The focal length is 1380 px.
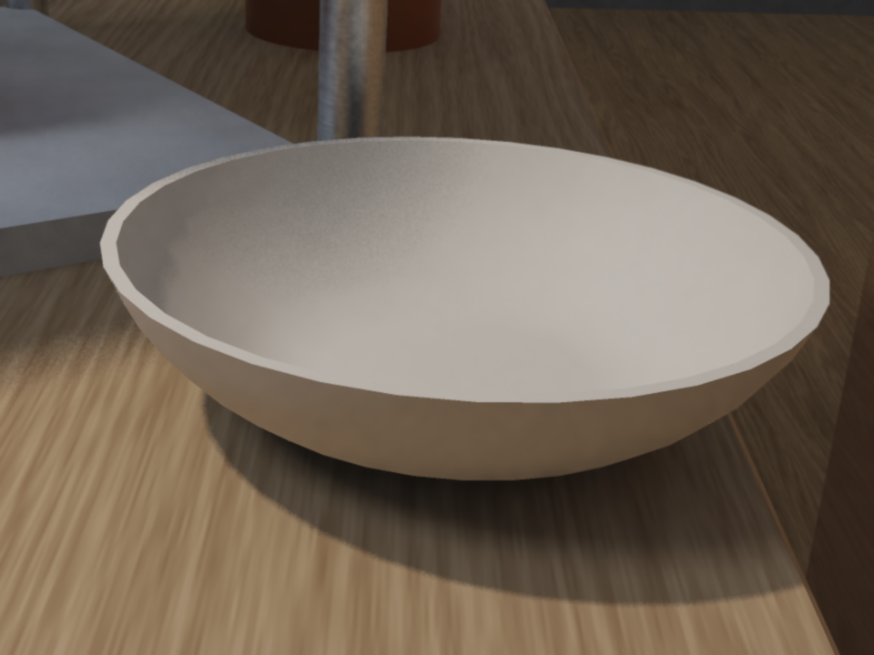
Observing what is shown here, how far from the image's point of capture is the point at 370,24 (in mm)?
369

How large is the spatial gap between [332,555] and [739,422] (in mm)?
1416

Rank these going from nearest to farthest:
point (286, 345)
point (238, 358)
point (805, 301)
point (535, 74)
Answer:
1. point (238, 358)
2. point (805, 301)
3. point (286, 345)
4. point (535, 74)

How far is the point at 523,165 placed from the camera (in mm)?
345

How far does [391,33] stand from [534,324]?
295 millimetres

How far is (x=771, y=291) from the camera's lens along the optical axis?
0.954 ft

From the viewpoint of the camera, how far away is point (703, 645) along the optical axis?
222mm

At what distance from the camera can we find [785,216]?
2.295 metres

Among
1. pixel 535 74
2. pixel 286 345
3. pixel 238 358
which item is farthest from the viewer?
pixel 535 74

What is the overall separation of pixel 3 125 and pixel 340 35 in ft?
0.385

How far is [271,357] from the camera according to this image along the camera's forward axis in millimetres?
299

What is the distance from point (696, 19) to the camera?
3805 millimetres

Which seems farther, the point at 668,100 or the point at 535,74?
the point at 668,100

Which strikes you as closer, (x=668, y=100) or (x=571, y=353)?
(x=571, y=353)

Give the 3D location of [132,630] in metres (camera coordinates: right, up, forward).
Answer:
(-0.048, -0.048, 0.217)

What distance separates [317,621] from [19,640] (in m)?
0.046

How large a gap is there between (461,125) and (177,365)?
263mm

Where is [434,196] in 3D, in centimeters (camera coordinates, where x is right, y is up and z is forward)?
(-0.1, 3.3, 34.5)

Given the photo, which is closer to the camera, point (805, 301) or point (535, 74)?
point (805, 301)

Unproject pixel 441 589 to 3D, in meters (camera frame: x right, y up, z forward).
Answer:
(0.001, -0.044, 0.232)

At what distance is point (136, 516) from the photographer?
9.72 inches

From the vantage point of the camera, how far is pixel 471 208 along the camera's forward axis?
1.132ft

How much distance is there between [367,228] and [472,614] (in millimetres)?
136
